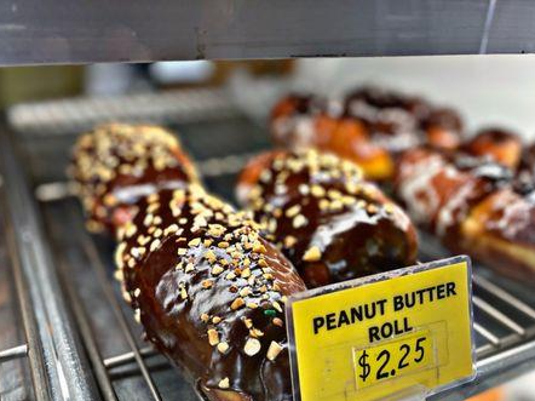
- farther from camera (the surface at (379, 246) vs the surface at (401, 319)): the surface at (379, 246)
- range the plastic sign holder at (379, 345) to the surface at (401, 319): 1.6 cm
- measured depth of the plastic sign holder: 39.5 cm
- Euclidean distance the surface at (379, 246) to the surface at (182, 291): 12.3 cm
